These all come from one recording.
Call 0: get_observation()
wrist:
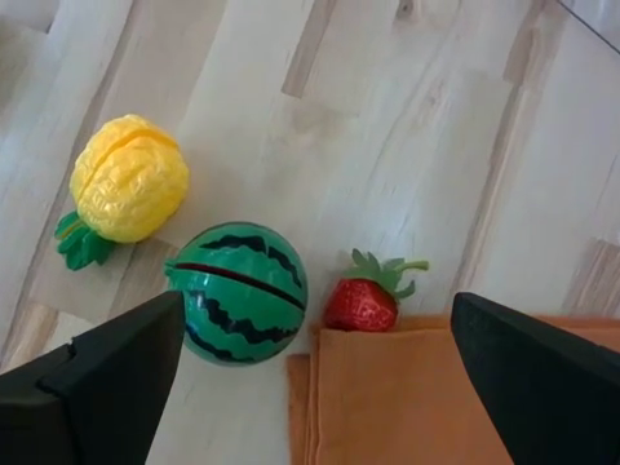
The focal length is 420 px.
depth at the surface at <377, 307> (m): 0.190
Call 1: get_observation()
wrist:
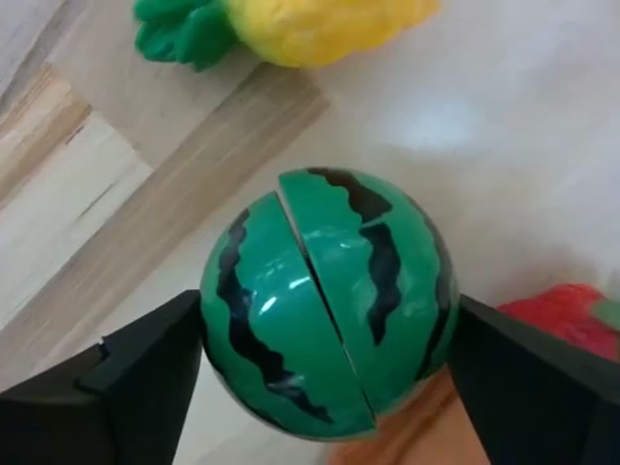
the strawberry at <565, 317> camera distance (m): 0.119
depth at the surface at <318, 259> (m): 0.079
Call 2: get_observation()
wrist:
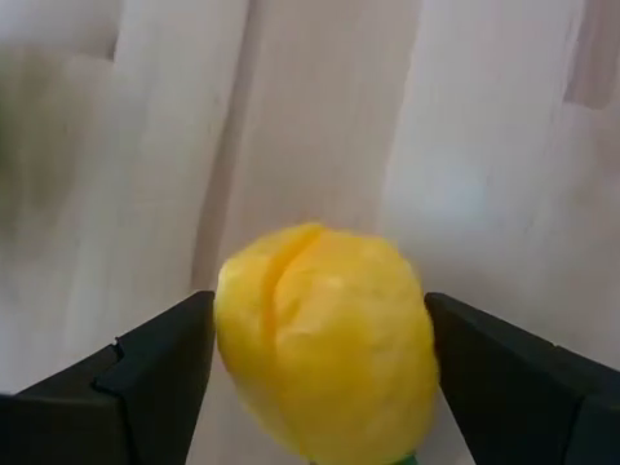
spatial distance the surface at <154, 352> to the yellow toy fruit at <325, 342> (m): 0.034
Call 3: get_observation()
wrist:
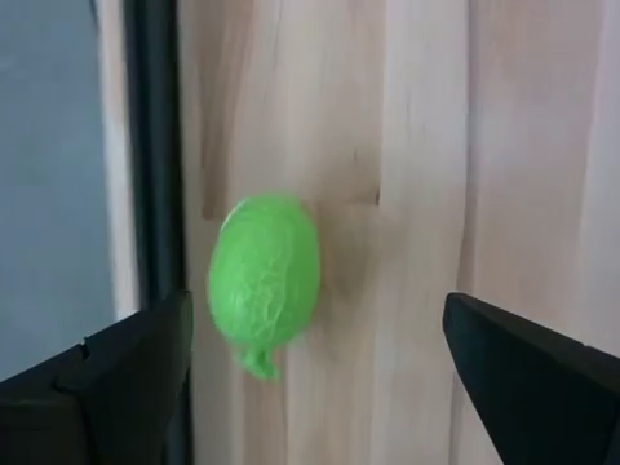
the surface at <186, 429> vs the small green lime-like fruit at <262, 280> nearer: small green lime-like fruit at <262, 280>
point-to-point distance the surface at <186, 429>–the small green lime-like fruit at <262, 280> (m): 0.121
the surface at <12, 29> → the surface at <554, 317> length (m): 0.369
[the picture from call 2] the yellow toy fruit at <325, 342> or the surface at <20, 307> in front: yellow toy fruit at <325, 342>
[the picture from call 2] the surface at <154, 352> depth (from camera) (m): 0.069
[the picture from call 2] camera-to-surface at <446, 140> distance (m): 0.124
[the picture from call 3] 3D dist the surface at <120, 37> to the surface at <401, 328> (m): 0.193
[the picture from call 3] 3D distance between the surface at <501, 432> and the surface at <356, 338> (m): 0.126
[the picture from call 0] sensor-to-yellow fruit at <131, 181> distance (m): 0.174
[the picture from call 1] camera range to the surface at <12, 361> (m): 0.150
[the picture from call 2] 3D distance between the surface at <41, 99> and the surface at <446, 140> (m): 0.124
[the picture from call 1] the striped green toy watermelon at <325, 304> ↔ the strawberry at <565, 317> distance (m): 0.079
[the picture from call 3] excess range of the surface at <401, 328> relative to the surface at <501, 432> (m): 0.122
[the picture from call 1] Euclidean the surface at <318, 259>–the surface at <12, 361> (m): 0.142
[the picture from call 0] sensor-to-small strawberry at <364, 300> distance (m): 0.190
